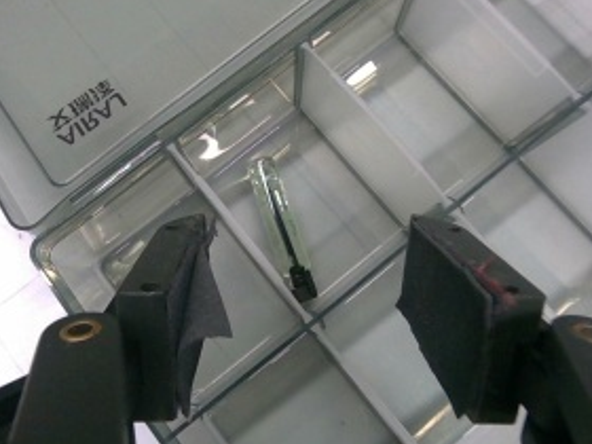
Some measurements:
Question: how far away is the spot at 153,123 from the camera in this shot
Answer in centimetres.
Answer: approximately 15.1 cm

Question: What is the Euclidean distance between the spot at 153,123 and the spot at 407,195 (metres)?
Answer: approximately 0.086 m

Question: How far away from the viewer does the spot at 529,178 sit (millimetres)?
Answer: approximately 170 mm

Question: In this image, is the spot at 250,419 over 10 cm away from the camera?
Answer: yes

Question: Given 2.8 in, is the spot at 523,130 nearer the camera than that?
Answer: no

